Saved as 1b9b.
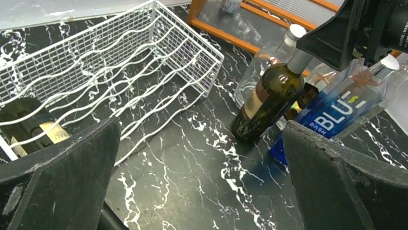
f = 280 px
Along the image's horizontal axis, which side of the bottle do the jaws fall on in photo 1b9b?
left
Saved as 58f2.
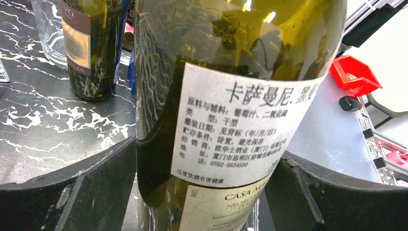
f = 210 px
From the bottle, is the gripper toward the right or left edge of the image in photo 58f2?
right
